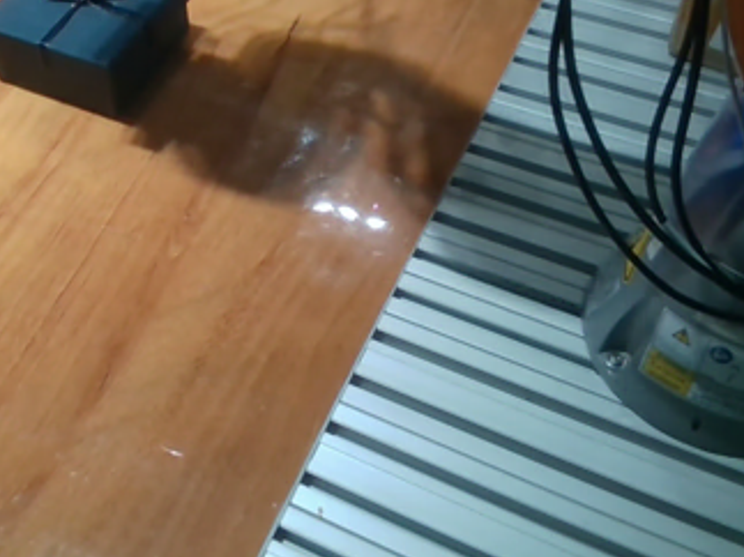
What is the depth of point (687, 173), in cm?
70.0
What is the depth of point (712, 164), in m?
0.687
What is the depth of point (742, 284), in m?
0.671
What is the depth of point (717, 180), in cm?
68.2
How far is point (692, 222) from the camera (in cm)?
68.9
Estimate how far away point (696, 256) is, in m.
0.689
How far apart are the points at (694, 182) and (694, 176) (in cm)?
0.5
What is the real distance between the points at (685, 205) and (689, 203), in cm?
0.4
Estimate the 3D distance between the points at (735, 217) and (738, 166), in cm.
3.3
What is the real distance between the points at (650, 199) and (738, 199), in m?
0.072
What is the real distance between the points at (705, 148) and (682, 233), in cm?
5.8
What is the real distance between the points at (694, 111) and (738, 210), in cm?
8.2
